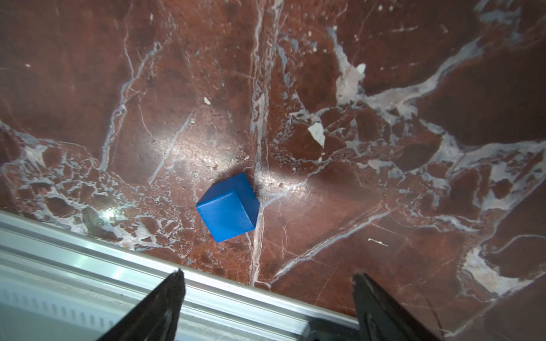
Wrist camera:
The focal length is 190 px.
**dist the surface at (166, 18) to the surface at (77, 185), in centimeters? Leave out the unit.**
14.8

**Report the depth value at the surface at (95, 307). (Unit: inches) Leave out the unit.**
8.2

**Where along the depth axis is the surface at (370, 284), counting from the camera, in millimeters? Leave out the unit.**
80

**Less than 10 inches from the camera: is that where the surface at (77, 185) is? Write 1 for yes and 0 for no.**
1

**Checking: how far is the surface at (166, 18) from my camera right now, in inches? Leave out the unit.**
4.6

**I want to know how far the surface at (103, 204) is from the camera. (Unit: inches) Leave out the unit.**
6.6

